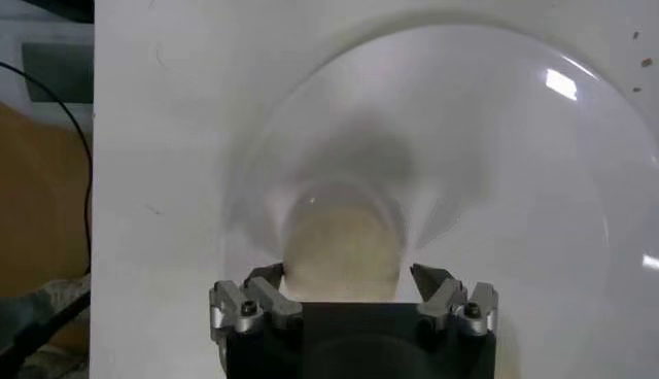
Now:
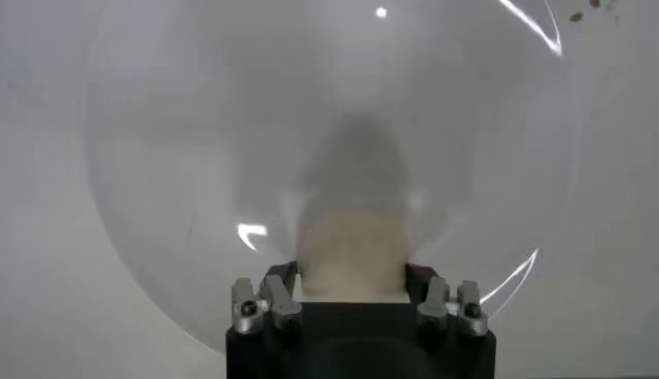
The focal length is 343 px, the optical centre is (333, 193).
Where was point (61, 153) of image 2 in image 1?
[190, 264]
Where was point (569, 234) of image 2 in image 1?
out of view
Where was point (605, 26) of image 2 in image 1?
out of view
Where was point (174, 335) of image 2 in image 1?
out of view
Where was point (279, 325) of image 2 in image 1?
on the gripper
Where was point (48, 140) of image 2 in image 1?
[180, 252]
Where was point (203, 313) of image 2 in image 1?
out of view
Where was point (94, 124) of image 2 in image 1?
[230, 248]
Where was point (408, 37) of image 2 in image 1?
[513, 163]
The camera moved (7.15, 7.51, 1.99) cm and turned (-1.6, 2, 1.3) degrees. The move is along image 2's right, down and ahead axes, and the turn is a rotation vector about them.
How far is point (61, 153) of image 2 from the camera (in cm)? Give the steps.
Same point in image 1: (190, 264)
Lens distortion: small
Corrected for the turn = (190, 264) rotated by (1.6, -2, -1.3) degrees = (178, 258)
Parallax in x = 178 − 61 = 117 px
Pixels from centre = 178 − 333 = -155 px
Depth = (focal length × move right − pixels from centre × move ahead) ÷ parallax = (343 × 7.15 − (-155) × 1.99) ÷ 117 = (2452.45 − (-308.45)) ÷ 117 = 2760.9 ÷ 117 = 23.6 cm
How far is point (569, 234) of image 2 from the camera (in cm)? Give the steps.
Same point in image 1: out of view, so can't triangulate
Depth by eye ≈ 26.1 cm
